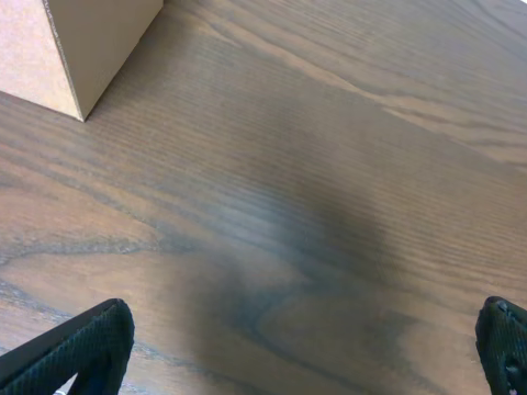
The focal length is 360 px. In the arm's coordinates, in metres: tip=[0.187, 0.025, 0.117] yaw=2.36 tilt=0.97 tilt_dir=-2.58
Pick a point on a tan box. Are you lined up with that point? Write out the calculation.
Tan box: at (44, 49)
Going straight down, the gripper lands at: (228, 360)
Gap right in the image ≈ -0.120 m
Gap up in the image ≈ 0.138 m
Image right, in the arm's axes = (cos(yaw), sin(yaw)) = (cos(2.36), sin(2.36)) = (-0.710, 0.704)
Image up, in the arm's axes = (-sin(yaw), cos(yaw)) = (-0.704, -0.710)
Move = gap right · image right + gap up · image up = -0.120 · (-0.710, 0.704) + 0.138 · (-0.704, -0.710) = (-0.012, -0.182) m
Target = tip + move = (0.187, 0.025) + (-0.012, -0.182) = (0.175, -0.157) m
Distance to move = √((-0.012)² + (-0.182)²) = 0.182 m
Lined up (within 0.02 m)? 0.182 ≥ 0.02, so no
